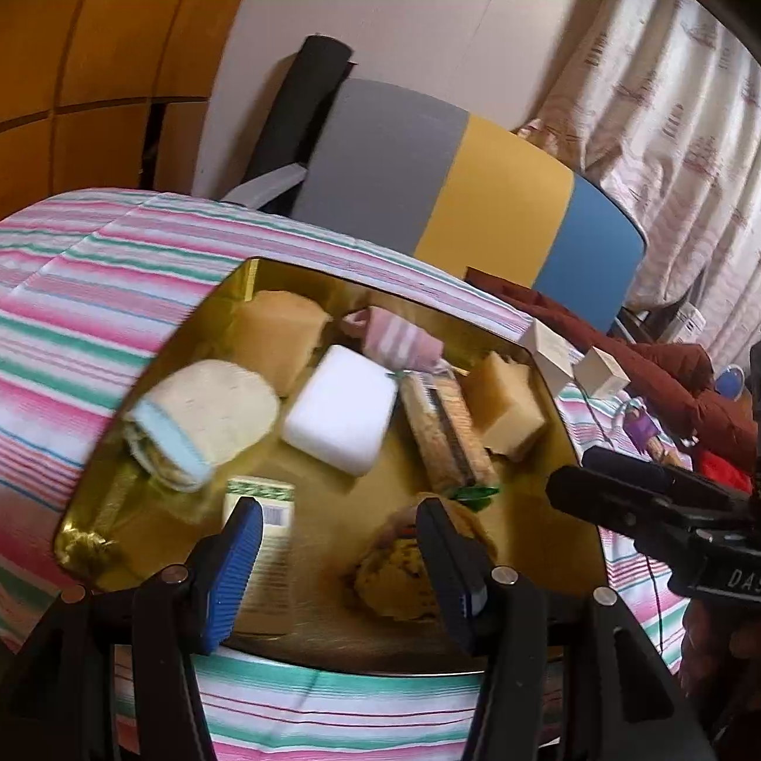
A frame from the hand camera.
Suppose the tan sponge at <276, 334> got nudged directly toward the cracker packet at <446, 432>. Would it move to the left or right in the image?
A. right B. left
A
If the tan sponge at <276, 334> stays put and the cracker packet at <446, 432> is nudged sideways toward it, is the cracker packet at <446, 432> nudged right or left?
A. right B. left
B
